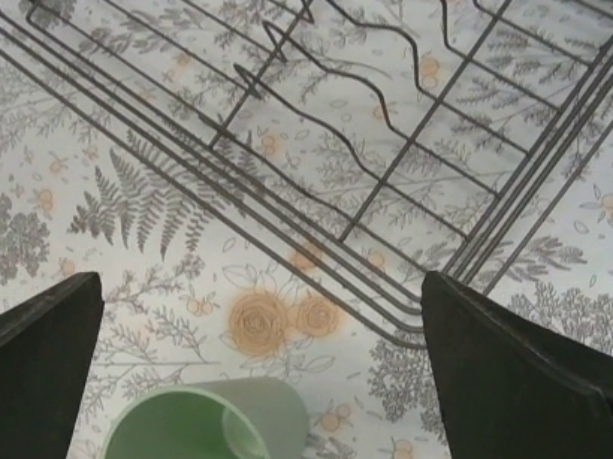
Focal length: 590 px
Tell me how far into the scene the spot at pixel (302, 242) sits, measured from the camera.
39.4 cm

Tell me how far into the scene the spot at pixel (401, 447) sits, measured from the camera.
36.8 cm

Tell me how far into the scene the spot at pixel (570, 410) sits, measured from the camera.
8.0 cm

Tell me how far into the scene the spot at pixel (160, 289) sits, measured from the camera.
41.2 cm

Tell me how far into the scene the spot at pixel (283, 156) sits, measured from the camera.
40.2 cm

